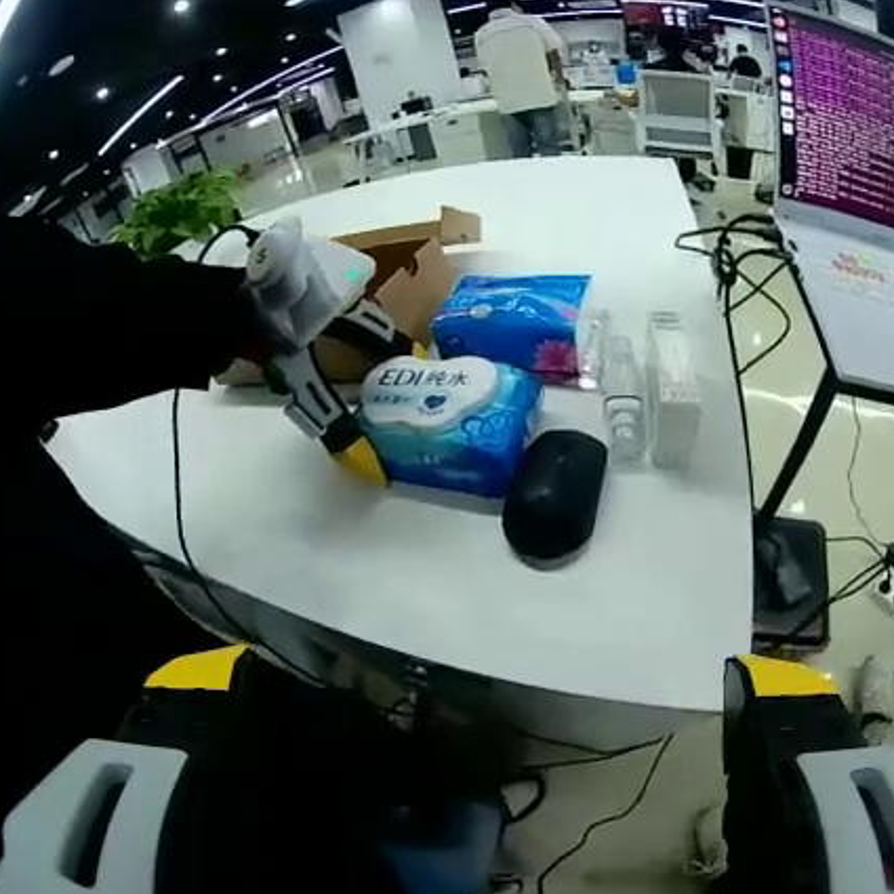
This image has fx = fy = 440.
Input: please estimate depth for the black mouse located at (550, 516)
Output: 268 millimetres
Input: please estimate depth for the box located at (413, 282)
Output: 417 millimetres
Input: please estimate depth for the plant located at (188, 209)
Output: 773 millimetres
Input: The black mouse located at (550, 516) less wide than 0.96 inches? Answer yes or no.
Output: no
